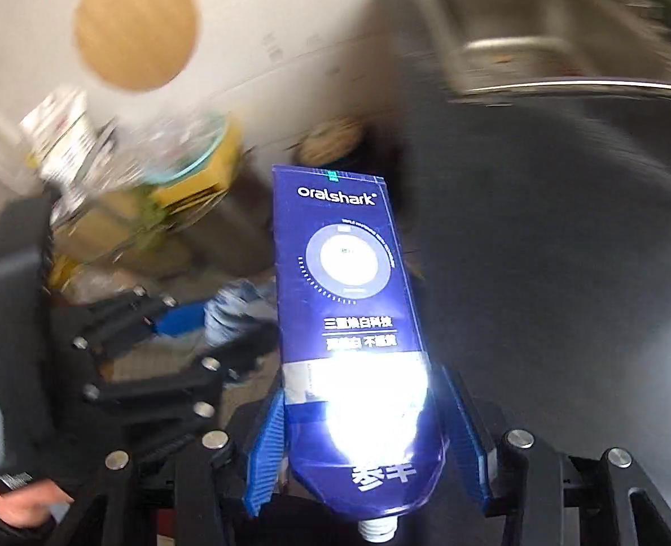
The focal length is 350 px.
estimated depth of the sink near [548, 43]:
540 millimeters
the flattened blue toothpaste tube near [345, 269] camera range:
117 millimeters
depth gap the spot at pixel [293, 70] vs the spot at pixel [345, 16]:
173 millimeters
